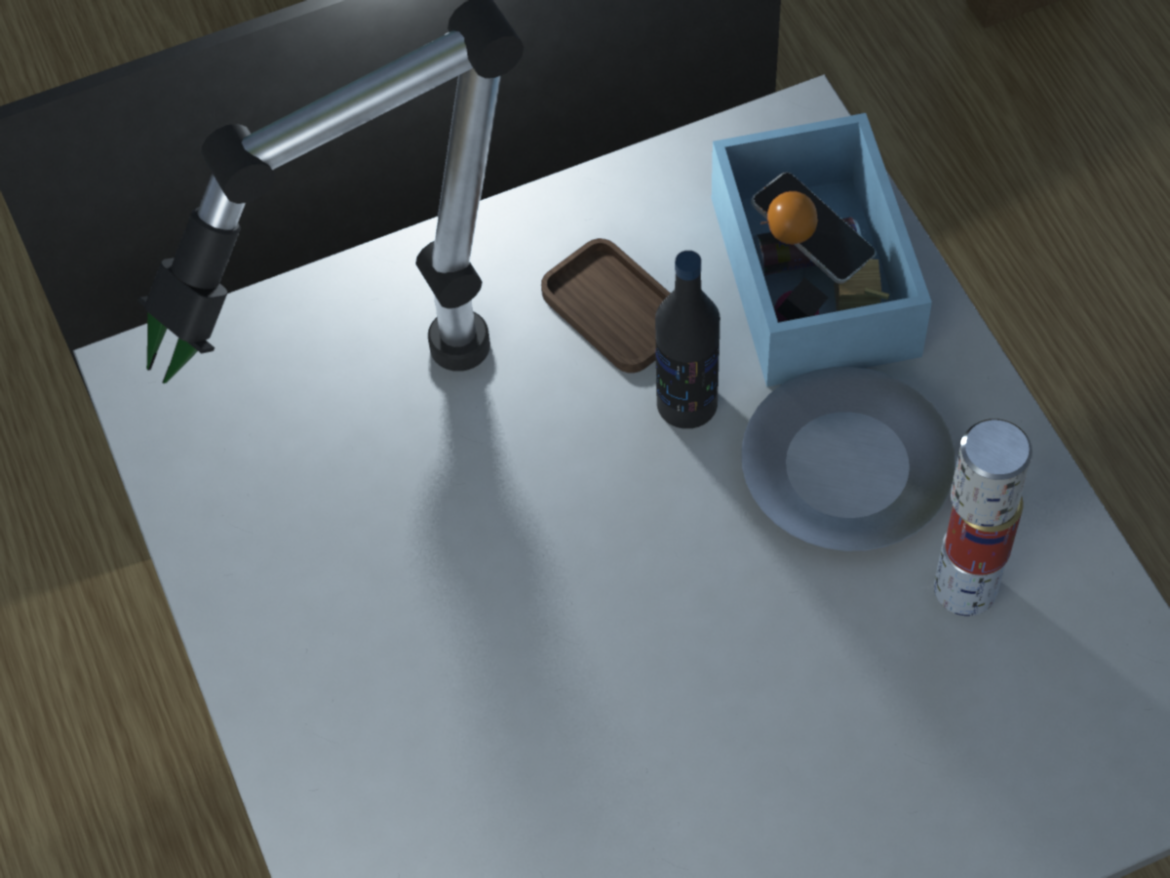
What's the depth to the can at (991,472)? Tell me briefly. Depth: 2.28 metres.
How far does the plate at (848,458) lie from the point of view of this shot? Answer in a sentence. The plate at (848,458) sits about 2.67 metres away.
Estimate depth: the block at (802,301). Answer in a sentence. I'd estimate 2.68 metres.
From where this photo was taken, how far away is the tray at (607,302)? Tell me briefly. 2.80 metres.
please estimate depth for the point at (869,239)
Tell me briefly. 2.84 metres from the camera.
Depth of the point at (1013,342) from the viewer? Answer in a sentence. The point at (1013,342) sits about 3.72 metres away.
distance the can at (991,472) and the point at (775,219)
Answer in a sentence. They're about 0.55 metres apart.
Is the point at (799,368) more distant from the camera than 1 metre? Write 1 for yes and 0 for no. 1
